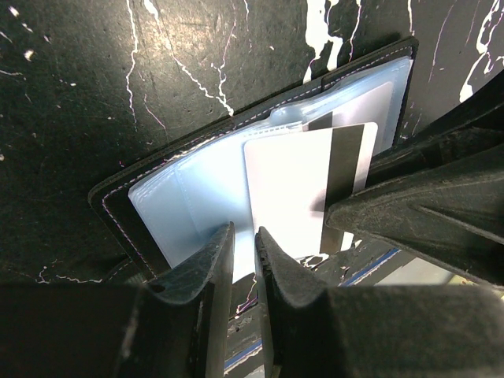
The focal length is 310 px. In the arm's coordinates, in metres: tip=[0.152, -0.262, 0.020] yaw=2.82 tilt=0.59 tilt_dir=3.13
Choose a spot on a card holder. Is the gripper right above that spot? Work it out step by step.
Card holder: at (154, 175)
Spot straight below the gripper: (241, 228)
Error right in the image ≈ -0.033 m
Error up in the image ≈ 0.046 m
Image right, in the arm's axes = (cos(yaw), sin(yaw)) = (cos(2.82), sin(2.82)) = (-0.949, 0.316)
Image up, in the arm's axes = (-sin(yaw), cos(yaw)) = (-0.316, -0.949)
Move = error right × image right + error up × image up = -0.033 × (-0.949, 0.316) + 0.046 × (-0.316, -0.949) = (0.017, -0.054) m
Goal = tip + move = (0.152, -0.262) + (0.017, -0.054) = (0.169, -0.316) m
Distance to move = √(0.017² + (-0.054)²) = 0.057 m
Lined up (within 0.02 m)? 0.057 ≥ 0.02, so no
